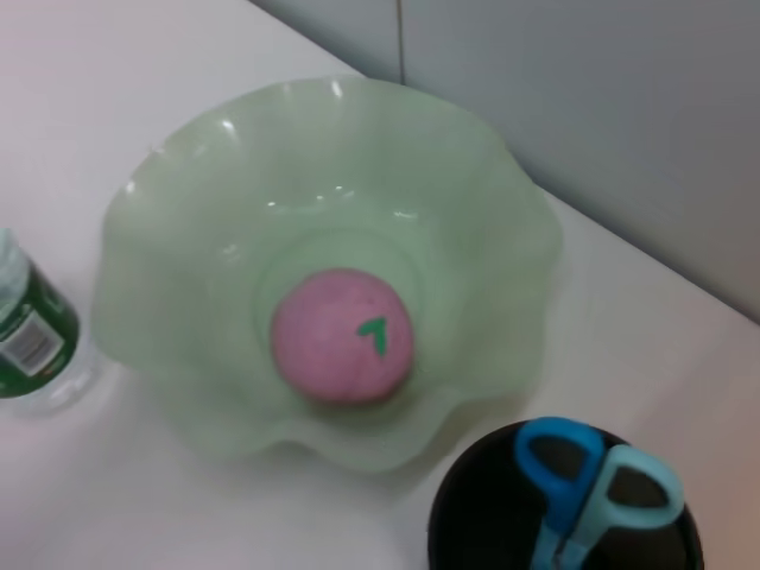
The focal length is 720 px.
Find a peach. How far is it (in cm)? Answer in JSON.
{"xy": [342, 335], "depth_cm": 31.0}
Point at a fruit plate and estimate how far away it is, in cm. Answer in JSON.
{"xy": [178, 227], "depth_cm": 37.3}
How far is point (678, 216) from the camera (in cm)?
37.4
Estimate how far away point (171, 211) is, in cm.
37.1
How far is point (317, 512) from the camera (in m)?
0.329
